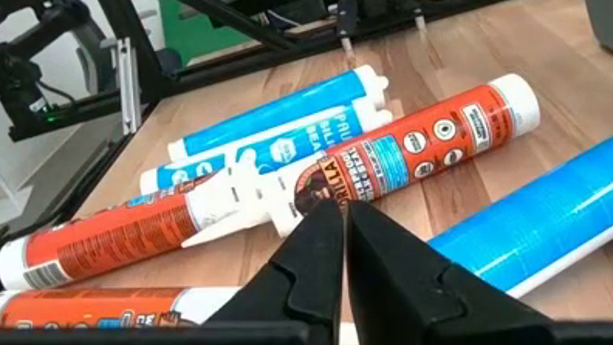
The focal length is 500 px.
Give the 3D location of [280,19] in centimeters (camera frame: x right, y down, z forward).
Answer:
(-5.9, -35.4, 113.9)

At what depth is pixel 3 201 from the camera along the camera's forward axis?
302.5cm

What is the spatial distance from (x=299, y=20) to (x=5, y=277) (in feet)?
2.919

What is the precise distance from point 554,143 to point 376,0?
0.393 metres

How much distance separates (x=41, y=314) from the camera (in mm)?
339

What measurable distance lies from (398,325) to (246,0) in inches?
45.66

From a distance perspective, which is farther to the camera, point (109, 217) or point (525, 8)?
point (525, 8)

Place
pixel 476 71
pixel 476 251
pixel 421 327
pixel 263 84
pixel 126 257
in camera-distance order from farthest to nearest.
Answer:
1. pixel 263 84
2. pixel 476 71
3. pixel 126 257
4. pixel 476 251
5. pixel 421 327

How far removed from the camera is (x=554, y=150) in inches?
15.19

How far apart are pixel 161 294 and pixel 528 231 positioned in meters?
0.211

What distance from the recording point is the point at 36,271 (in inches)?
16.48

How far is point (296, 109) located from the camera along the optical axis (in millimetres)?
453

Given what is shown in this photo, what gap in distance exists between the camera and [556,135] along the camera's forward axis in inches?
15.76

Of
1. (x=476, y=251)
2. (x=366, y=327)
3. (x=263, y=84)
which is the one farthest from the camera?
(x=263, y=84)

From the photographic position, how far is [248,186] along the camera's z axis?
1.331 feet

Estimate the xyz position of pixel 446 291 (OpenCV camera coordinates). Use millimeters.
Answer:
(18, 15, 67)

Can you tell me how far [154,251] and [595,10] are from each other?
456 mm

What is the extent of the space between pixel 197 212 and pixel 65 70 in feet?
9.633

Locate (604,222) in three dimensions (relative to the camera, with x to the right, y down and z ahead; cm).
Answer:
(14.8, 2.4, 25.3)

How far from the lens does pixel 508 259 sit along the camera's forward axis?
9.68 inches

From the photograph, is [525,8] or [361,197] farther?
[525,8]

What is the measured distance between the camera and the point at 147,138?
0.695 metres

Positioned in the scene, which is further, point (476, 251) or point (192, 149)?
point (192, 149)
